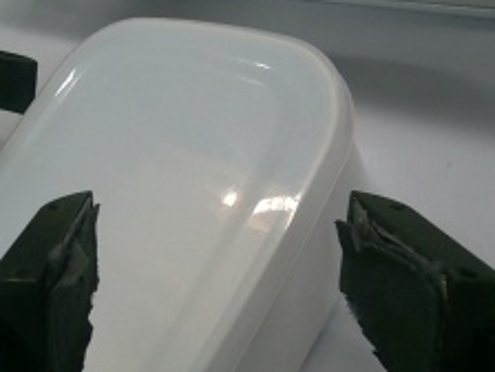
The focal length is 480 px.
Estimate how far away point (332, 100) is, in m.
0.11
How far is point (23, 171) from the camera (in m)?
0.16
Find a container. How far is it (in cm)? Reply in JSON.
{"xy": [188, 158], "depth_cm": 12.4}
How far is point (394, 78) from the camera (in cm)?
17.7
